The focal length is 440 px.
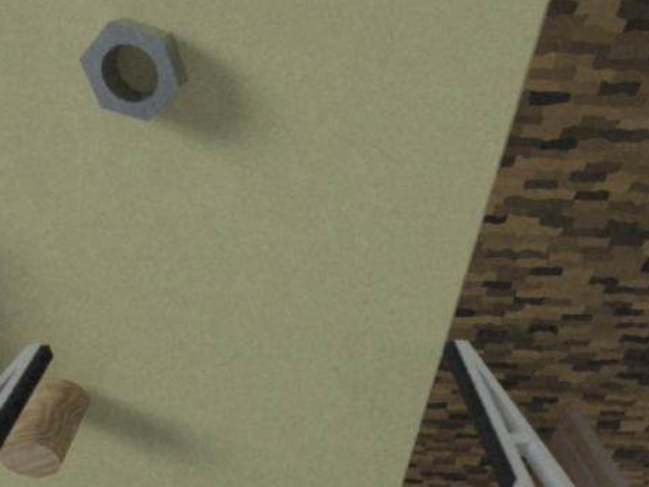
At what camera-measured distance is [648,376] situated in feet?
5.041

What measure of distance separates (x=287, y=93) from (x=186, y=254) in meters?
0.077

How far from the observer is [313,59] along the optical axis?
137 millimetres

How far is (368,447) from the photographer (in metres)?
0.248

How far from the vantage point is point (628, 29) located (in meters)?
0.947

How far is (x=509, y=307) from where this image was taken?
134.1cm

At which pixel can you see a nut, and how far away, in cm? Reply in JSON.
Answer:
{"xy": [110, 74], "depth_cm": 12.7}

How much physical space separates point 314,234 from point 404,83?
64mm

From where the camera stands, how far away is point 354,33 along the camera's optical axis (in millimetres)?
134

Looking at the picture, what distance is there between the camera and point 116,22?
0.378ft

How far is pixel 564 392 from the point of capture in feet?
5.108

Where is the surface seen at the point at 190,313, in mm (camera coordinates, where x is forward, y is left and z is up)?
(189, 60, -30)

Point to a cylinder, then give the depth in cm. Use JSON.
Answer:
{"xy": [44, 429], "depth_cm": 18.5}

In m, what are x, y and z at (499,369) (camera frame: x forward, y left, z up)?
(1.480, -0.551, -0.396)
